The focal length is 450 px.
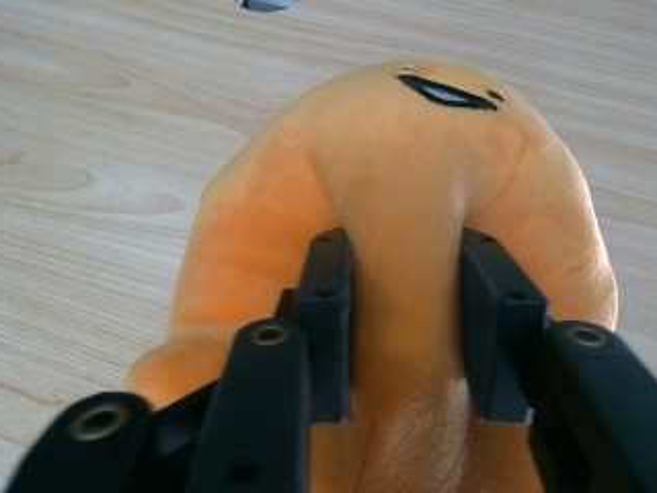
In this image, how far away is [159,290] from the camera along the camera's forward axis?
0.20m

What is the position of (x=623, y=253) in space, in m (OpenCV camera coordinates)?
(0.133, 0.003, 0.191)

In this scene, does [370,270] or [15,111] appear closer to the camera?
[370,270]

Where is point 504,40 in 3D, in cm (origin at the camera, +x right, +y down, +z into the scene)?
(10.4, -12.2, 25.7)

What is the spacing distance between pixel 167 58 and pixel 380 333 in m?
0.23

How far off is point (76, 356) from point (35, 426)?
2.8cm

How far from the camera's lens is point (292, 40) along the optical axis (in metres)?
0.26

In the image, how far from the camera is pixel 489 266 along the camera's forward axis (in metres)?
0.09

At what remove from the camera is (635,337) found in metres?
0.17

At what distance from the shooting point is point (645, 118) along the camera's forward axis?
0.23m

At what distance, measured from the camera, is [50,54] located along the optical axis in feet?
0.88

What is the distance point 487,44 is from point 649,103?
9.4 cm

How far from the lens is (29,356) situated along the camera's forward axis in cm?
18.6

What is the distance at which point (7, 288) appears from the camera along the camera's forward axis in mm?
201

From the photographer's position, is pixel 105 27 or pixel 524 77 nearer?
pixel 524 77

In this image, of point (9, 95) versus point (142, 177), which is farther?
point (9, 95)

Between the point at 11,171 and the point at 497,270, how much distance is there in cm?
24.3

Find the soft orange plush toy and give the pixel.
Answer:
(415,155)
